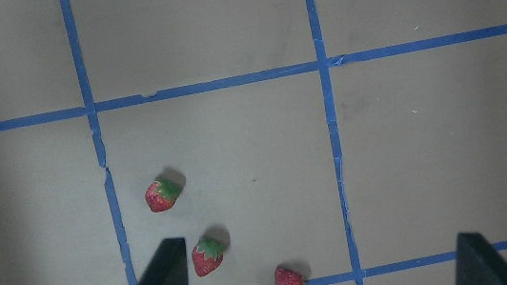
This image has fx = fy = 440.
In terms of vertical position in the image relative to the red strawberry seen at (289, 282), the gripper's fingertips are further up.
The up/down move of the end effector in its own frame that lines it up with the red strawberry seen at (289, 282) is 7.0 inches down.
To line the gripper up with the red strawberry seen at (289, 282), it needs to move 0.4 inches to the left.
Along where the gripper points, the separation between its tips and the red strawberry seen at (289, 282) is 11.1 inches.
